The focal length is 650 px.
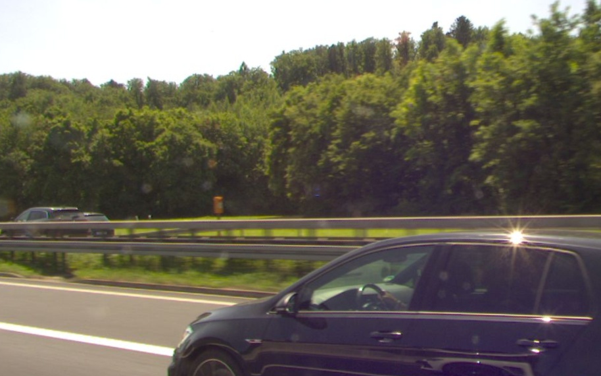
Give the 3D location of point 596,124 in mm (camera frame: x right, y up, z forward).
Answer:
(15636, 3324, 32262)

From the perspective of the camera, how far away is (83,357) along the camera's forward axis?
786 centimetres

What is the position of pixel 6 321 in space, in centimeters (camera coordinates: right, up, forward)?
(-447, -201, 1103)

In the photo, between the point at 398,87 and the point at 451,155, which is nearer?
the point at 451,155

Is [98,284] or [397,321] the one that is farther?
[98,284]

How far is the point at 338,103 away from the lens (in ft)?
175

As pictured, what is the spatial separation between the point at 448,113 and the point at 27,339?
117ft

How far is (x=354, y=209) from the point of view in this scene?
52852 millimetres

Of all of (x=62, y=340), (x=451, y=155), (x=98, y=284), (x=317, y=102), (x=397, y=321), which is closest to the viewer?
(x=397, y=321)

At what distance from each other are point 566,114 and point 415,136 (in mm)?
15193

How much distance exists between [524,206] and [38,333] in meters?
32.9

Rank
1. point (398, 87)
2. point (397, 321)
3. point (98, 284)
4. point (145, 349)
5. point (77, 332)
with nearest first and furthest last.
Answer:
point (397, 321), point (145, 349), point (77, 332), point (98, 284), point (398, 87)

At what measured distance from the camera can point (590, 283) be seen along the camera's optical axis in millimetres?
3052

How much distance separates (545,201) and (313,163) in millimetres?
24109

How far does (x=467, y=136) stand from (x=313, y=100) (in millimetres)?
17903

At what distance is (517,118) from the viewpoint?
3513cm

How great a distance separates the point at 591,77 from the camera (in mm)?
32458

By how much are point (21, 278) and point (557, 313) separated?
1894 cm

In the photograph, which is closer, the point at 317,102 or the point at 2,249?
the point at 2,249

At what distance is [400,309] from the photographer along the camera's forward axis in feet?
12.2

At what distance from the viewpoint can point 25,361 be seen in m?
7.70

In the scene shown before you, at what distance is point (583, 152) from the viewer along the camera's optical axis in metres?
31.2

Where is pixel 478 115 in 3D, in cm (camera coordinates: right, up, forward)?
(1248, 493, 4401)
